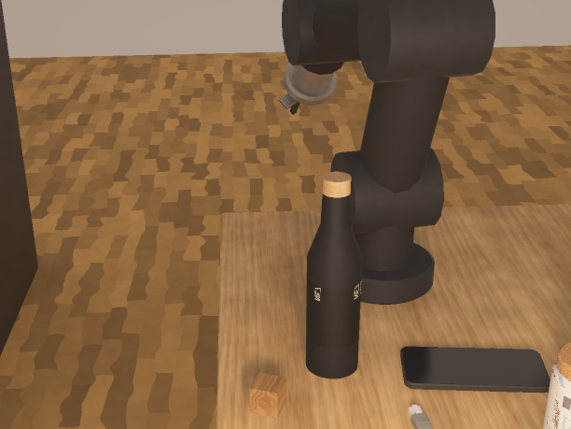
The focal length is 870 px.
Between the cube at (268,394) and pixel (417,293), which is nearer the lens?
Answer:
cube at (268,394)
the depth at the phone at (474,369), in centimeters?
Answer:
98.1
depth of the plug at (421,422)
(in centimeters)
Answer:
88.7
From where this photo was taken, how far away is pixel (83,370), in centimeters?
Answer:
221.3
